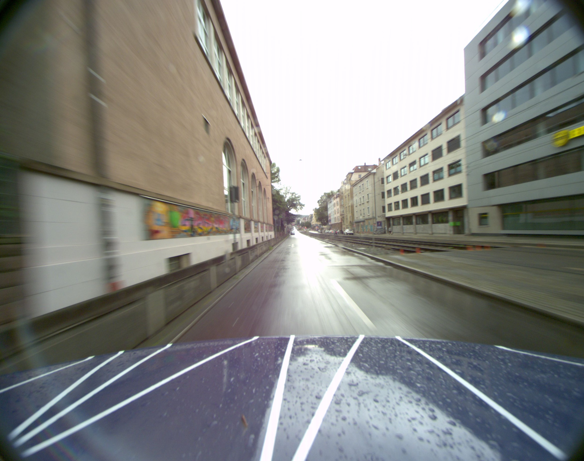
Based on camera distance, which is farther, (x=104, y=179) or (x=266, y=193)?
(x=266, y=193)

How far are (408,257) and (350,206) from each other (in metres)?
61.8

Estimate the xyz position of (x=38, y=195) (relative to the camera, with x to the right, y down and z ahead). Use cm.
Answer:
(-418, -60, 337)

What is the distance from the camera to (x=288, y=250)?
56.8ft

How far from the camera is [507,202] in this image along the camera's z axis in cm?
1836

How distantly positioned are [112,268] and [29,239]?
147cm

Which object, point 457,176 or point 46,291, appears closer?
point 46,291

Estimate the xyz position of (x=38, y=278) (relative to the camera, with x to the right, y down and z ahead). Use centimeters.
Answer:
(-402, 72, 324)

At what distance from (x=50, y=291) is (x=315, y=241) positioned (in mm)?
21253

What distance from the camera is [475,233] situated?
23.6 m

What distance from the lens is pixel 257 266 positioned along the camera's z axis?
31.3 ft

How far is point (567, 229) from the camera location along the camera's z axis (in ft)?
50.9

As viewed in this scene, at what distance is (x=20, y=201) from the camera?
10.4ft

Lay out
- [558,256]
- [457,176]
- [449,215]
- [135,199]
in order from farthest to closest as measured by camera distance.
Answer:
1. [449,215]
2. [457,176]
3. [558,256]
4. [135,199]

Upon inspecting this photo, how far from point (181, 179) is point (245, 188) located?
40.5 feet

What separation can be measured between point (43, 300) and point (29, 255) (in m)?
0.75

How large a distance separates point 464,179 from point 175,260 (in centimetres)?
3136

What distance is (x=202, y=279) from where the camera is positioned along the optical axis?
4592 mm

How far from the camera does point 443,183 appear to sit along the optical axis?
2831 centimetres

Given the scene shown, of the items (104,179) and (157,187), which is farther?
(157,187)

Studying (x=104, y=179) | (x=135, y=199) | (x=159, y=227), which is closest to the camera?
(x=104, y=179)

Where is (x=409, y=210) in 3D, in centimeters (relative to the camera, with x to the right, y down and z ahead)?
(2096, -403, 3710)

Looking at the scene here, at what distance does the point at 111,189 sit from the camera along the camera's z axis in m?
4.61
